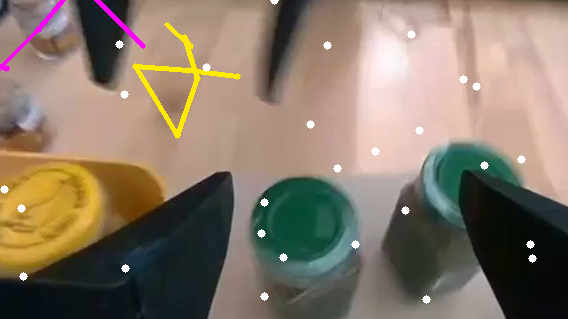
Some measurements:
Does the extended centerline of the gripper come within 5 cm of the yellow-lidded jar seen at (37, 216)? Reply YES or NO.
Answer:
NO
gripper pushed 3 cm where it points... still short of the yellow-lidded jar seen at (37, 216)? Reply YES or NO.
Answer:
YES
